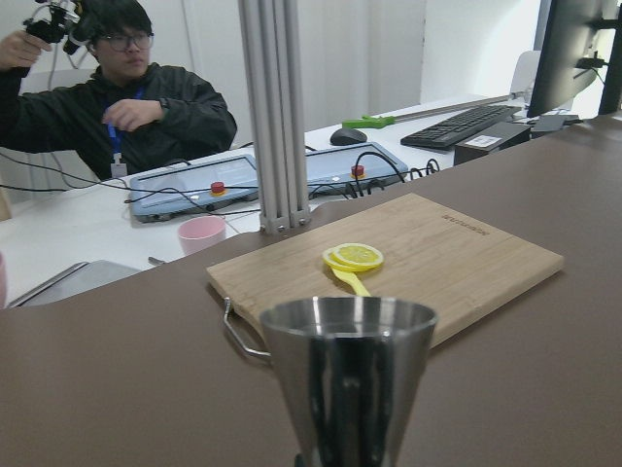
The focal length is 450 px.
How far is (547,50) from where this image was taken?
86.3 centimetres

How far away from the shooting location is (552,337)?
1.362 ft

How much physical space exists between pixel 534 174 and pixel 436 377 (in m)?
0.507

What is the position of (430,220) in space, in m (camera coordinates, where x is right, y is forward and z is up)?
(0.156, 0.594, 0.021)

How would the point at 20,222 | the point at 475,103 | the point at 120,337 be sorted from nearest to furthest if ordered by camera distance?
the point at 120,337 → the point at 20,222 → the point at 475,103

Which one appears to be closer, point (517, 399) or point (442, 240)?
point (517, 399)

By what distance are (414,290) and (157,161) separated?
1.114m

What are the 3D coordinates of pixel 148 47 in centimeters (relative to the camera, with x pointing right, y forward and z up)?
(-46.0, 127.2, 53.2)

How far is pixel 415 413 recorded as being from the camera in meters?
0.352

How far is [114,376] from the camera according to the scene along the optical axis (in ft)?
1.338

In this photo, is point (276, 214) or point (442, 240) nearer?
point (442, 240)

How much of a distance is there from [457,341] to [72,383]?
350 mm

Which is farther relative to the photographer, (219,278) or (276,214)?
(276,214)

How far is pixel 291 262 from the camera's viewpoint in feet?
1.715

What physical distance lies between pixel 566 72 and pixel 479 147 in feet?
0.817

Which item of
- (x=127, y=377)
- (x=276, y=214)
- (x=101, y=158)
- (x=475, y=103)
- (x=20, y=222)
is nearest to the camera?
(x=127, y=377)

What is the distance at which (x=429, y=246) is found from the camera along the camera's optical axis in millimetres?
535

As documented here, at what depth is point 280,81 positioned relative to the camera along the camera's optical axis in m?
0.537

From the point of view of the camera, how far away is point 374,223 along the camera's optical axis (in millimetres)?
595

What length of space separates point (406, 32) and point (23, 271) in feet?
6.951

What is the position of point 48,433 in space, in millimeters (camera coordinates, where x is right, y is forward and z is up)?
(-209, 357, -157)

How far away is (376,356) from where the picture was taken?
0.105m

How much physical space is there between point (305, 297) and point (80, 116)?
3.858 ft
